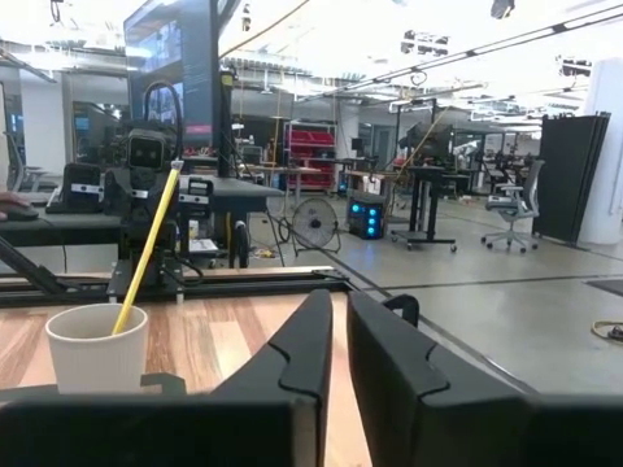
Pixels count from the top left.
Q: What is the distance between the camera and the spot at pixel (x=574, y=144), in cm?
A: about 516.5 centimetres
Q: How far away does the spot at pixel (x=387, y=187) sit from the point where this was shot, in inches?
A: about 196.1 inches
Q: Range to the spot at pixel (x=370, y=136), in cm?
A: about 565.4 centimetres
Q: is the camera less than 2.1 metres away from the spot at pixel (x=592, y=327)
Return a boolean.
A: false
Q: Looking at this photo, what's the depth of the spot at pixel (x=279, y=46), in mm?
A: about 5175 millimetres
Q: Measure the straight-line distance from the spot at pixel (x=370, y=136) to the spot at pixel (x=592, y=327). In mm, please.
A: about 3514 millimetres
